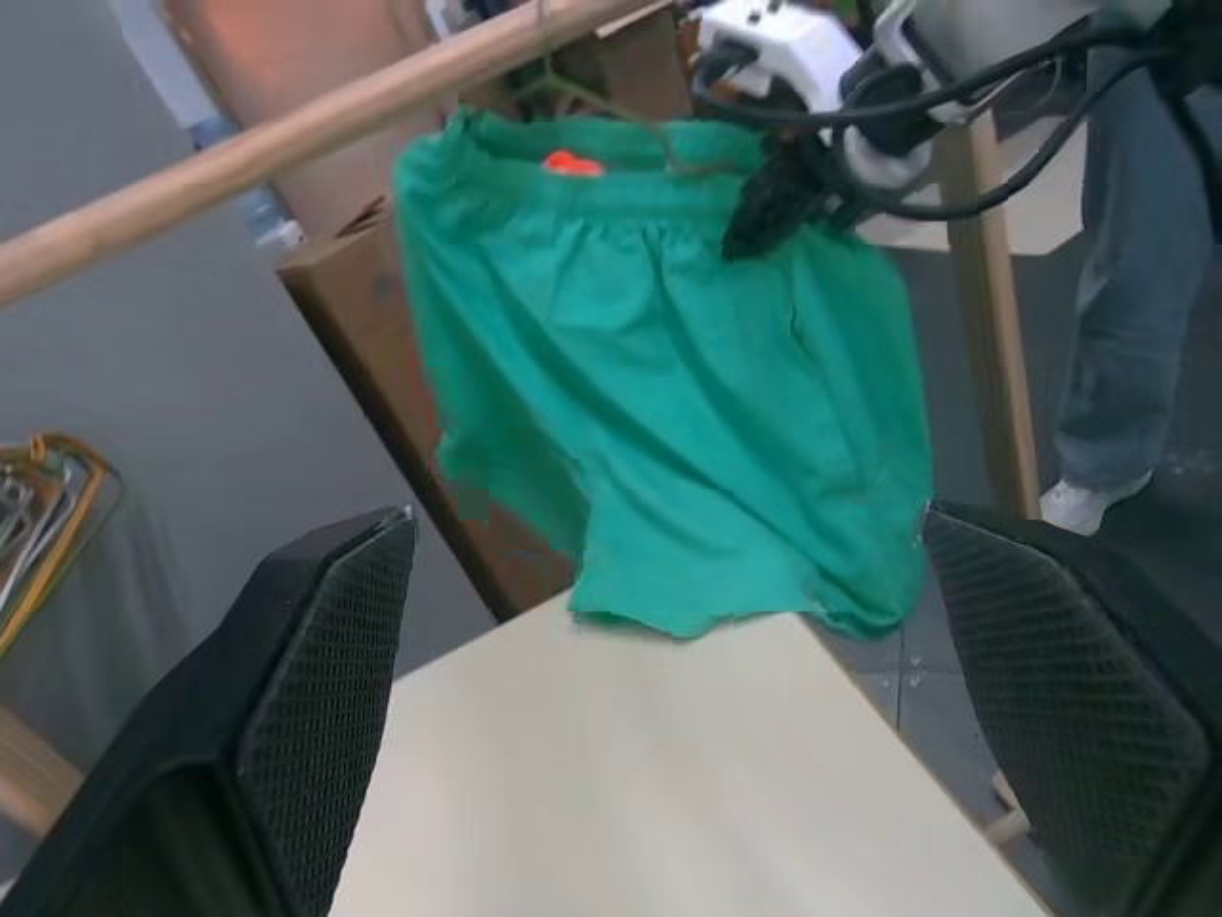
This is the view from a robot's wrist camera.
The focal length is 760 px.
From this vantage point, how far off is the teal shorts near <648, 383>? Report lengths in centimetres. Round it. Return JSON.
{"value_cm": 49}
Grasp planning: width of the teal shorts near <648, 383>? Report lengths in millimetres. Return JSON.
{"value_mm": 330}
